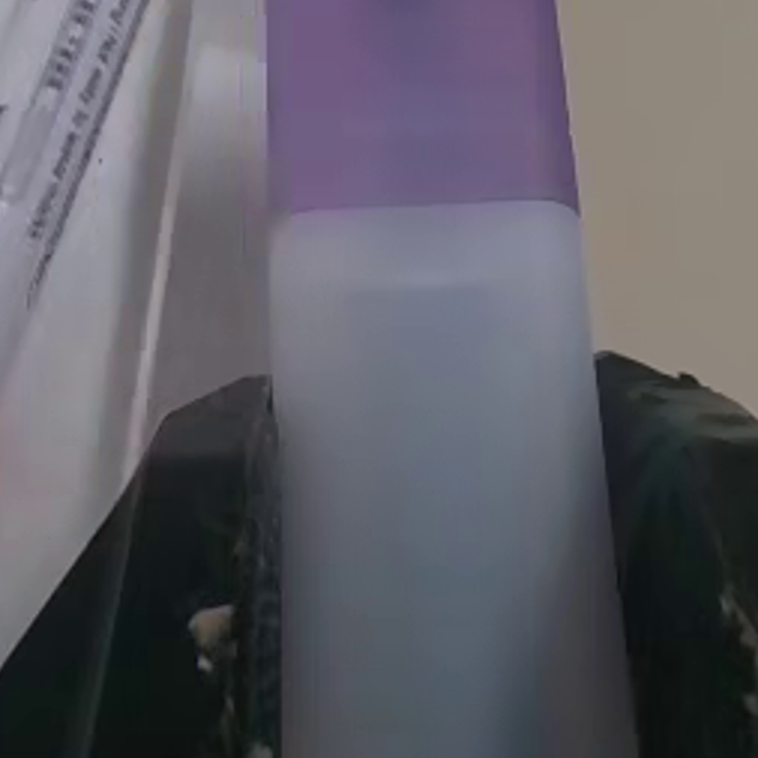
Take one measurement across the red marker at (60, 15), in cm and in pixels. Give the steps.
True size ≈ 1.3 cm
Endpoints: (22, 0), (131, 44)
Size in the image = √((131 − 22)² + (44 − 0)²) = 118 px
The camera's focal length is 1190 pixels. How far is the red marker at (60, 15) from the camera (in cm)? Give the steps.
Depth = focal length × true size / size in the image = 1190 × 1.3 / 118 = 13.1 cm
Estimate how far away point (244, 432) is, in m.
0.090
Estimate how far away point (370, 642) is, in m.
0.085
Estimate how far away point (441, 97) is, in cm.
10.3
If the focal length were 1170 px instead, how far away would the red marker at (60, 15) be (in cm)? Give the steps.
Depth = focal length × true size / size in the image = 1170 × 1.3 / 118 = 12.9 cm
